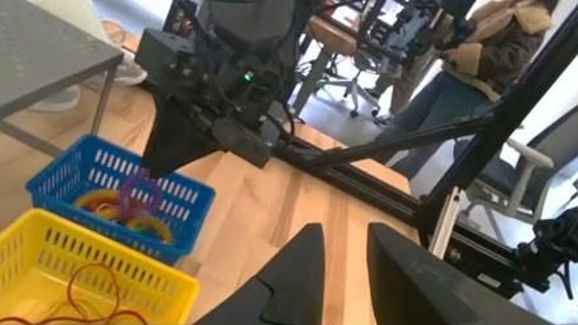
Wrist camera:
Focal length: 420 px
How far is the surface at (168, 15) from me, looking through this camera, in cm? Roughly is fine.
About 247 cm
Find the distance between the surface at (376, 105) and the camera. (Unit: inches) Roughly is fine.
About 145 in
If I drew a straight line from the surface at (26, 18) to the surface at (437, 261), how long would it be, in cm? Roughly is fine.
About 44 cm
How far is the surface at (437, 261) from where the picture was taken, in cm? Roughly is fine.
About 8 cm
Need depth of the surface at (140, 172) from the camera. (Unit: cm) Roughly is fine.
About 48 cm
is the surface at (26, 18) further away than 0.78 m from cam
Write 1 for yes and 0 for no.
0
